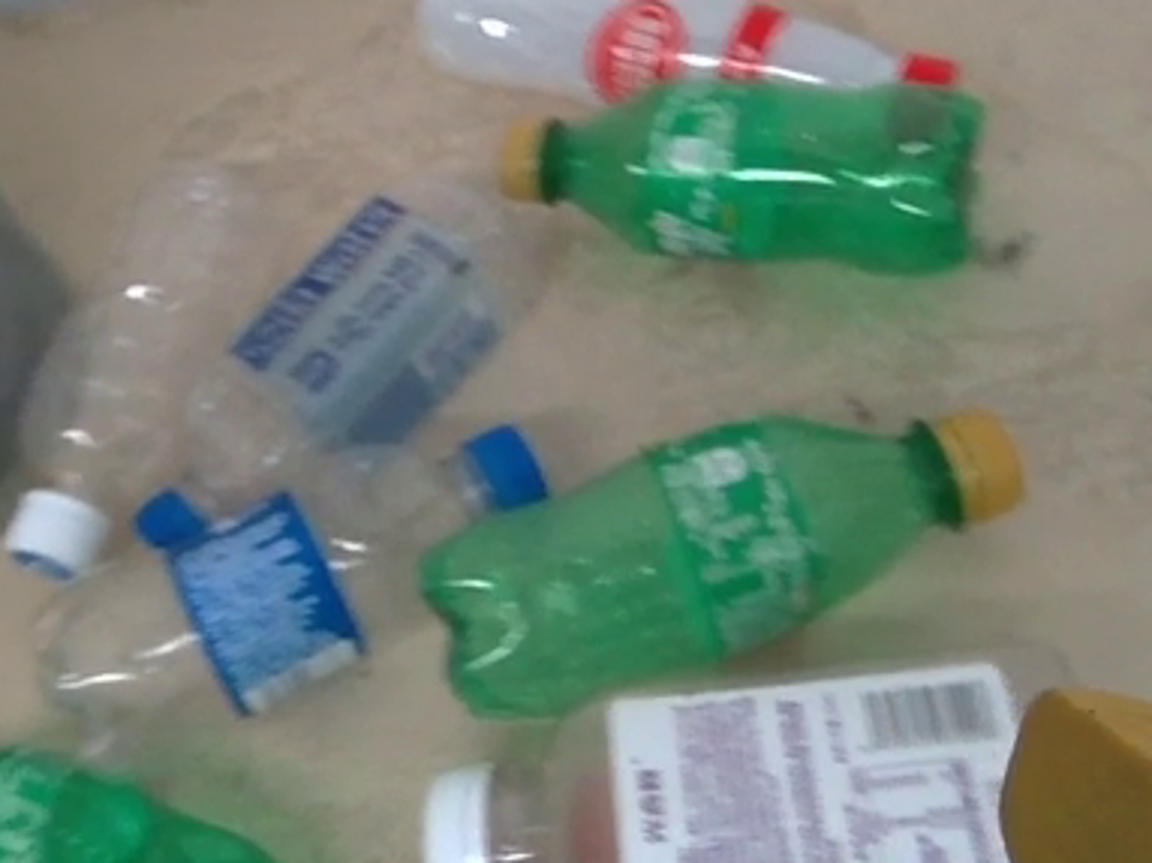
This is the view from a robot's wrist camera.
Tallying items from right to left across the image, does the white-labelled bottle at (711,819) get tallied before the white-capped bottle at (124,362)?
Yes.
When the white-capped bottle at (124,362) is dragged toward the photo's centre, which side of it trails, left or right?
Left.
